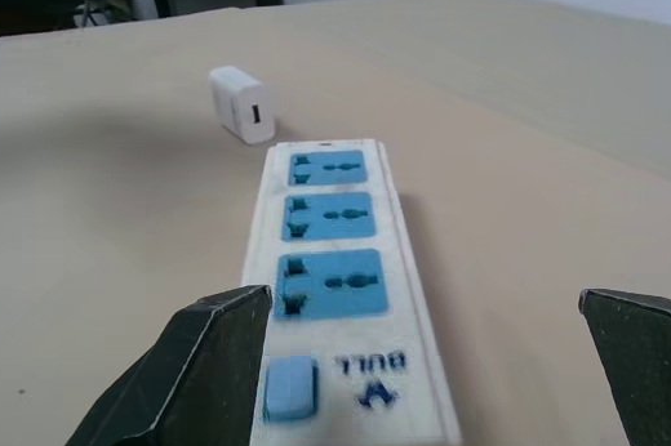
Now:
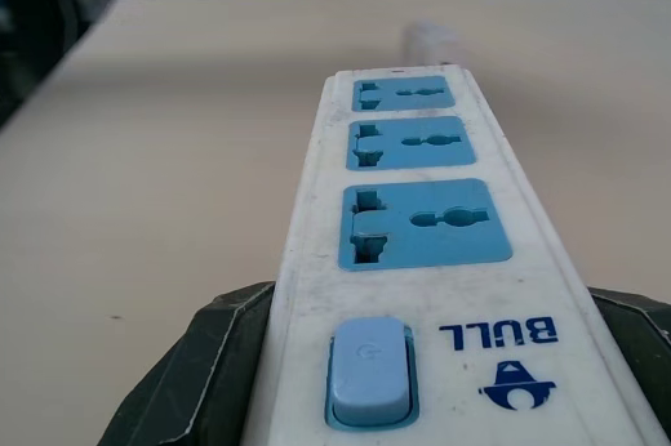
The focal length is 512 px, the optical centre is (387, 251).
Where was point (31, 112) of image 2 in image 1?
out of view
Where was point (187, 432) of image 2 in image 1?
on the gripper
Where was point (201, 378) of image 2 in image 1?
on the gripper
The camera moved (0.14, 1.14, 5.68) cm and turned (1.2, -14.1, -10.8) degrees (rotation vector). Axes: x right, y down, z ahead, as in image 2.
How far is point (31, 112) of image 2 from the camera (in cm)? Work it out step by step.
Match in image 1: out of view, so can't triangulate
Depth by eye ≈ 26.6 cm
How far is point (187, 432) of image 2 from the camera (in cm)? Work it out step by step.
Match in image 1: it moves with the camera, so can't triangulate
Depth by eye ≈ 5.7 cm
